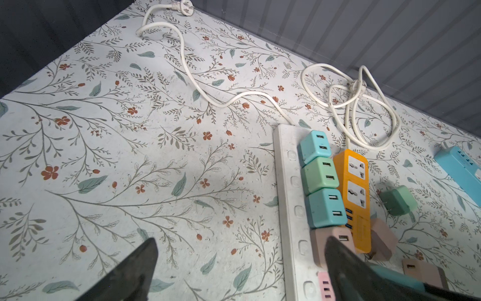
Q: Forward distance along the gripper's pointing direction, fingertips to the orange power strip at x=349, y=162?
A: Something like 19.9 centimetres.
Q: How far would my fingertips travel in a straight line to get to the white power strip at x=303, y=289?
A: roughly 16.6 centimetres
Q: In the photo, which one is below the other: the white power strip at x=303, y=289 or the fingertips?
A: The white power strip at x=303, y=289 appears below the fingertips in the photo.
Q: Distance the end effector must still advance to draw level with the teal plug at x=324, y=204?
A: Approx. 9.5 centimetres.
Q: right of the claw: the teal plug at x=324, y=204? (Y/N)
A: Y
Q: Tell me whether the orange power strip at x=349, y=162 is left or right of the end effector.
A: Confirmed: right.
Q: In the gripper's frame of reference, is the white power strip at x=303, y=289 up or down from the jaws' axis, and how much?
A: For the arm to point straight at the white power strip at x=303, y=289, its up/down shift in the tool frame is 14.1 centimetres down.
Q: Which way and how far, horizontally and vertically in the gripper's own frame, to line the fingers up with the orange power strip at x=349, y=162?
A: Go 19.7 centimetres to the right and 6.8 centimetres down.
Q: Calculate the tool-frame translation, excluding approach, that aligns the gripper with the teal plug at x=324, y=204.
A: The alignment correction needed for the teal plug at x=324, y=204 in the gripper frame is 10.4 centimetres to the right and 6.2 centimetres down.
